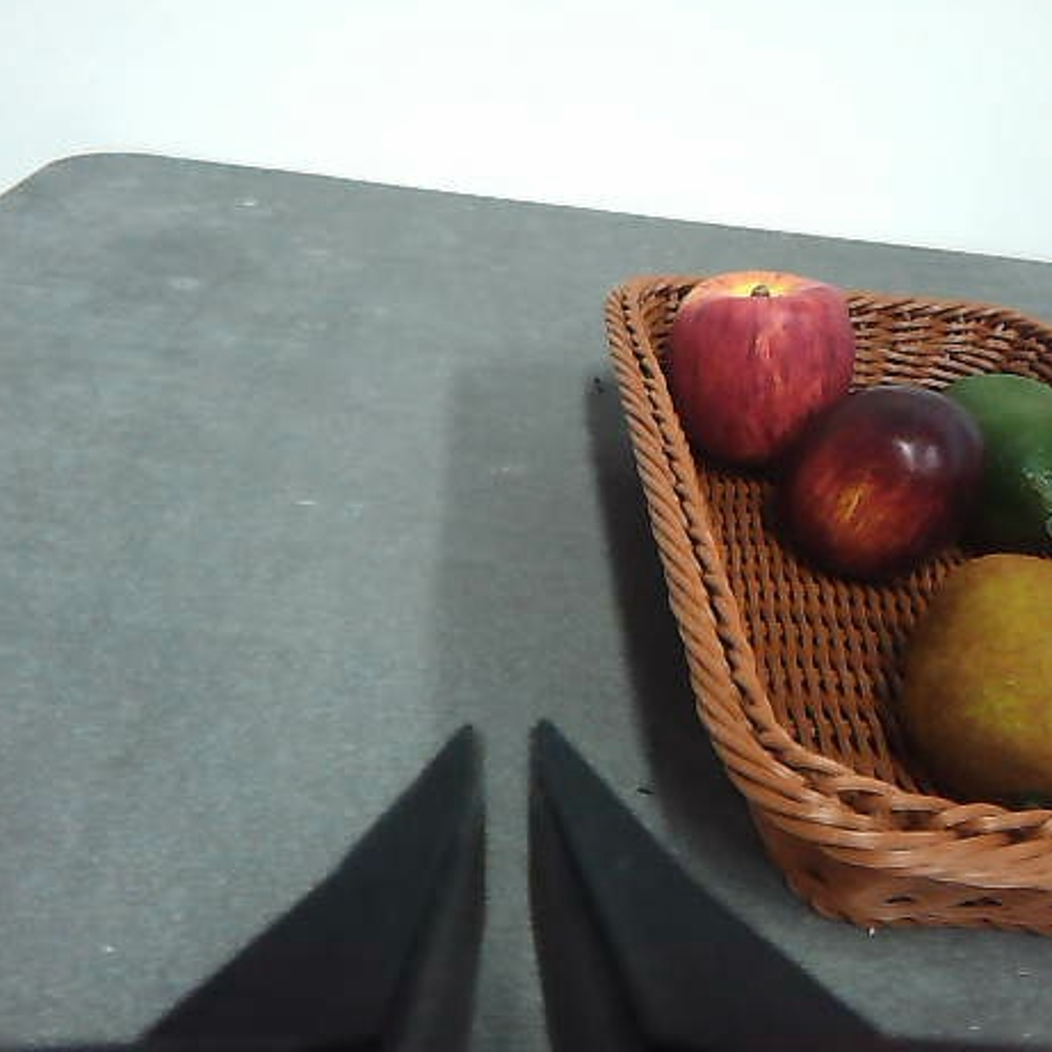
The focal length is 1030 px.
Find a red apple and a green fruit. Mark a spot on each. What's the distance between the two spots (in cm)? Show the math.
Red apple: at (761, 343), depth ≈ 36.2 cm
Green fruit: at (1046, 457), depth ≈ 34.2 cm
Gap across the image ≈ 9.7 cm
Depth gap = 36.2 - 34.2 = 2.0 cm
Distance = sqrt(gap across the image^2 + depth gap^2) = sqrt(9.7^2 + 2.0^2) = 9.9 cm
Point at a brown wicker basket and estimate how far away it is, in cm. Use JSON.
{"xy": [792, 646], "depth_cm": 31.6}
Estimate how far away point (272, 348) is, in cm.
46.4
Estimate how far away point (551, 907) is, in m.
0.103
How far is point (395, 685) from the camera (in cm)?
29.3
